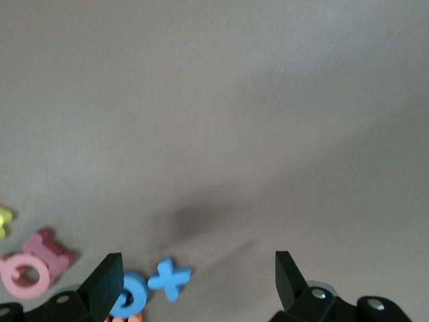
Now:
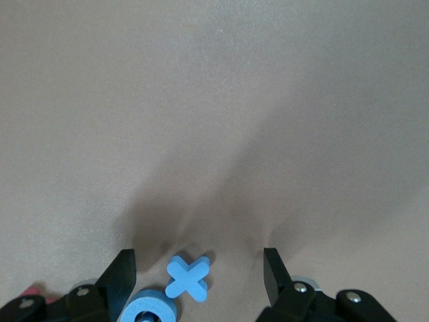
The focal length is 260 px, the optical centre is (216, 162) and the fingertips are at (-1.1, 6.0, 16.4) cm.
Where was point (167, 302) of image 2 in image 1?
[144, 288]
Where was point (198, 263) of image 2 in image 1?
[182, 270]
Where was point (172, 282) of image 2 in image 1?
[155, 277]
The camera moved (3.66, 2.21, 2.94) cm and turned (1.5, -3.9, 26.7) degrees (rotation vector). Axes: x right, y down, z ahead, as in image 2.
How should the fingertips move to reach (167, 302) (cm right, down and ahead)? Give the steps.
Same point in image 1: (144, 288)
Lens distortion: small
Without the rotation = (144, 288) rotated by (-1.5, 3.9, -26.7) degrees = (227, 310)
Shift in x = 227 - 167 = 60 px
Pixels from centre = 227 - 216 = 11 px
Depth = (focal length * move right - pixels from centre * move ahead) / shift = (260 * 3.66 - 11 * 2.94) / 60 = (951.6 - 32.34) / 60 = 919.26 / 60 = 15.3 cm
Right of the camera = (x - centre x) * depth / focal length = (167 - 216) * 15.3 / 260 = -2.9 cm
Down from the camera = (y - centre y) * depth / focal length = (302 - 162) * 15.3 / 260 = 8.2 cm
Offset = (right, down, depth) - fingertips = (-2.9, 8.2, 15.3) - (-1.1, 6.0, 16.4) = (-1.8, 2.2, -1.1) cm
Between the fingers? no
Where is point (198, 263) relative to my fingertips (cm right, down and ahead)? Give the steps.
Same point in image 1: (182, 270)
Lens distortion: small
Without the rotation = (182, 270) rotated by (-1.5, 3.9, -26.7) degrees = (253, 278)
Shift in x = 253 - 198 = 55 px
Pixels from centre = 253 - 216 = 37 px
Depth = (focal length * move right - pixels from centre * move ahead) / shift = (260 * 3.66 - 37 * 2.94) / 55 = (951.6 - 108.78) / 55 = 842.82 / 55 = 15.3 cm
Right of the camera = (x - centre x) * depth / focal length = (198 - 216) * 15.3 / 260 = -1.1 cm
Down from the camera = (y - centre y) * depth / focal length = (263 - 162) * 15.3 / 260 = 5.9 cm
Offset = (right, down, depth) - fingertips = (-1.1, 5.9, 15.3) - (-1.1, 6.0, 16.4) = (0.0, -0.1, -1.1) cm
Between the fingers? yes
